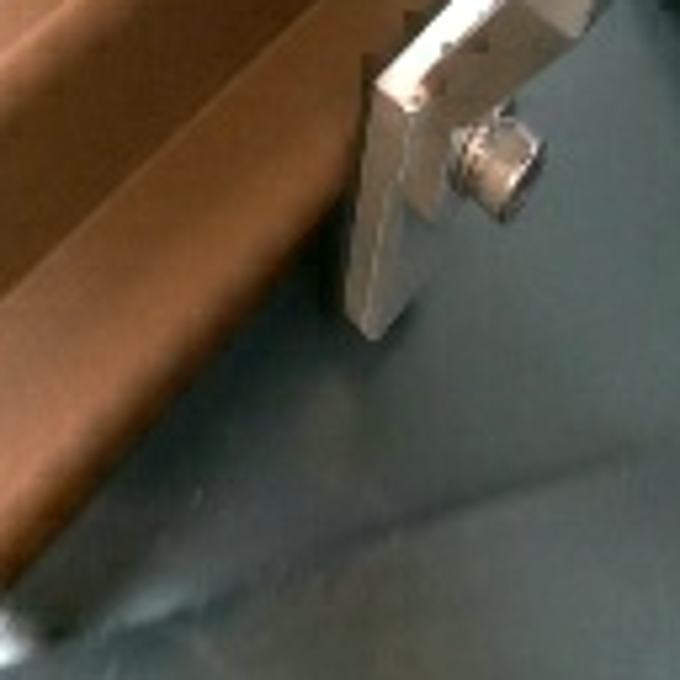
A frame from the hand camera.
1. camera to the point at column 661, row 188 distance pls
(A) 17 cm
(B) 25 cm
A
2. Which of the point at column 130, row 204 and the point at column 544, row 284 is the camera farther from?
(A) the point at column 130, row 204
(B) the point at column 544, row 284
B
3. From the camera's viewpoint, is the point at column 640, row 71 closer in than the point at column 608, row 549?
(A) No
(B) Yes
A
